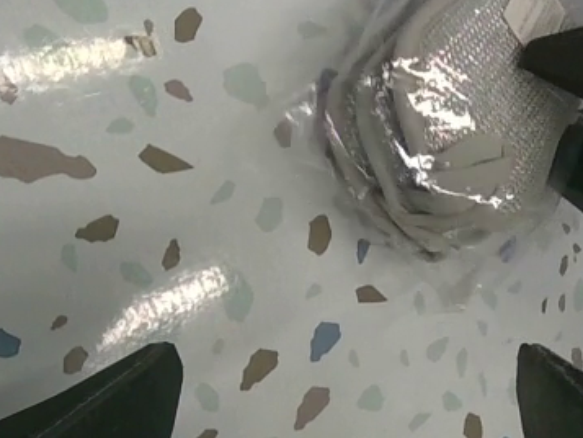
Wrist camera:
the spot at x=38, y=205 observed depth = 19.3 cm
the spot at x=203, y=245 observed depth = 22.4 cm
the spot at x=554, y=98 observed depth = 26.5 cm
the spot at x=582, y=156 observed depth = 29.8 cm
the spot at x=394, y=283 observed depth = 28.0 cm
